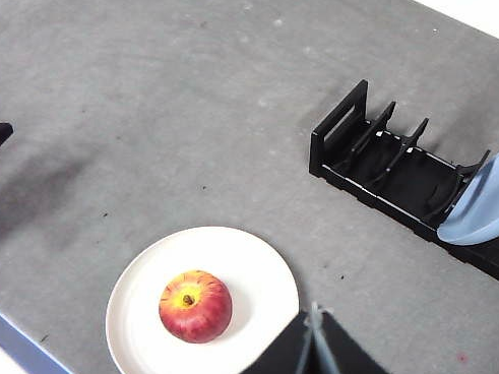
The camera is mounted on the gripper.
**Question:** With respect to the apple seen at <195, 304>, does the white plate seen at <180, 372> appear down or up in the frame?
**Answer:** down

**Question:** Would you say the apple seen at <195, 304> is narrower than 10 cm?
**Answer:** yes

